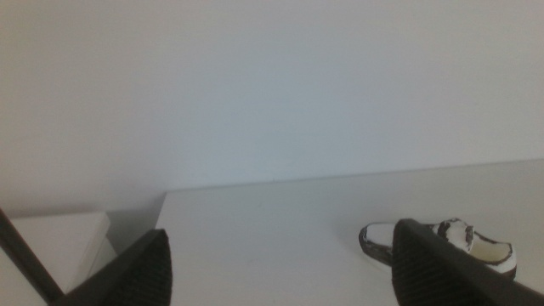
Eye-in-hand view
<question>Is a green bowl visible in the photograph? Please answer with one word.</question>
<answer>No</answer>
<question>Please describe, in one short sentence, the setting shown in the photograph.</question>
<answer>The scene shows a plain white surface in front of a pale, bare wall.</answer>
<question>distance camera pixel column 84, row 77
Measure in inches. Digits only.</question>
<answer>22</answer>
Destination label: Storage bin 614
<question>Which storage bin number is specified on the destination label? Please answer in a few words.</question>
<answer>Storage bin 614</answer>
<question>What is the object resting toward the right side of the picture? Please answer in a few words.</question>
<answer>A black and white shoe</answer>
